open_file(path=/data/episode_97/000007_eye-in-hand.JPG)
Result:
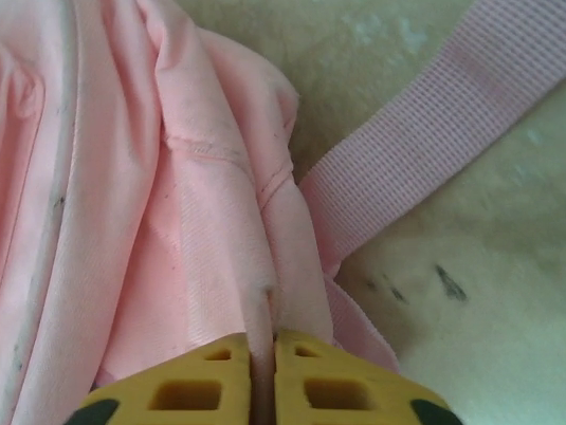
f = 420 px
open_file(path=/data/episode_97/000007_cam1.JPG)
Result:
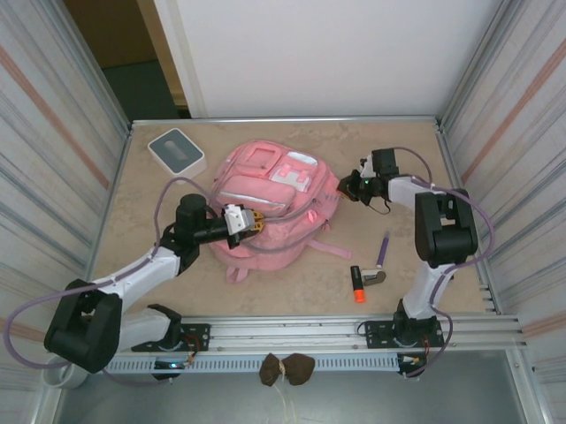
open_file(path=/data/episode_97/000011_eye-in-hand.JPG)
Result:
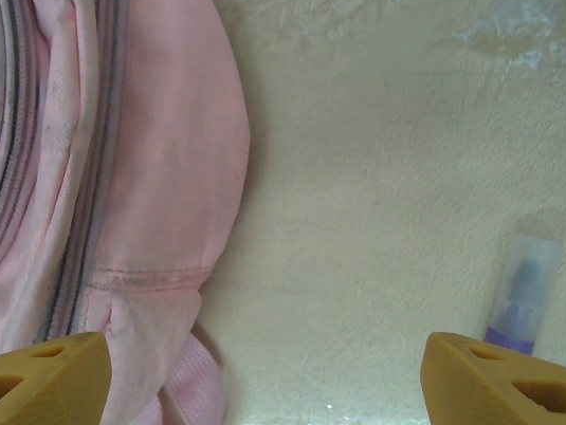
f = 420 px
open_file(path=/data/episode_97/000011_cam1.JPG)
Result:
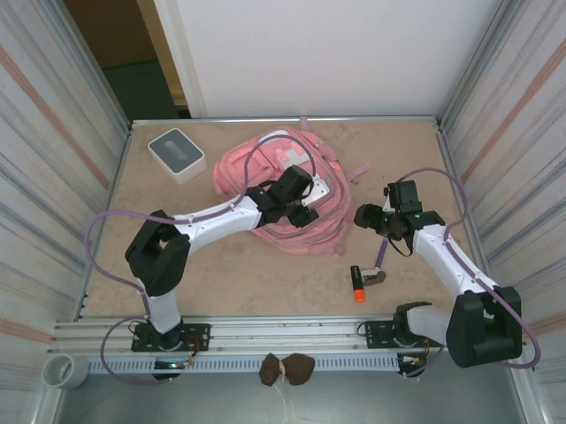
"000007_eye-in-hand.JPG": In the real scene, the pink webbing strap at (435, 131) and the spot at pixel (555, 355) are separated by six centimetres, point to point.
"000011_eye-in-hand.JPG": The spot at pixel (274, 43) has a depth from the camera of nineteen centimetres.
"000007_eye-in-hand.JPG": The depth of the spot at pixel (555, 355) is ten centimetres.
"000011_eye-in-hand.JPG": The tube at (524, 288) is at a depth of sixteen centimetres.
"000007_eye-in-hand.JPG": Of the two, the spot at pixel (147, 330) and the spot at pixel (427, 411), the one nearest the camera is the spot at pixel (427, 411).
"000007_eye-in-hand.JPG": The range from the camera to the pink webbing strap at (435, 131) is eleven centimetres.
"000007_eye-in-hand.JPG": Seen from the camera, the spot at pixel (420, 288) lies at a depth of twelve centimetres.
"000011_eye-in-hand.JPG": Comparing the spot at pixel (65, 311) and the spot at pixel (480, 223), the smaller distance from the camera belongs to the spot at pixel (65, 311).
